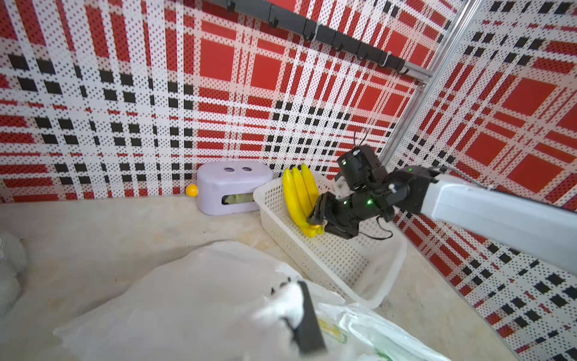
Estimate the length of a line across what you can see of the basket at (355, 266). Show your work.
Physical size ~ 33.0 cm
Opposite edges: (261, 217), (397, 274)
Size in pixels = sqrt((397 - 261)**2 + (274 - 217)**2) = 147 px
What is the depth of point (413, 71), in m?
0.629
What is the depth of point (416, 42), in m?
0.609
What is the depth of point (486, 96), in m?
0.580
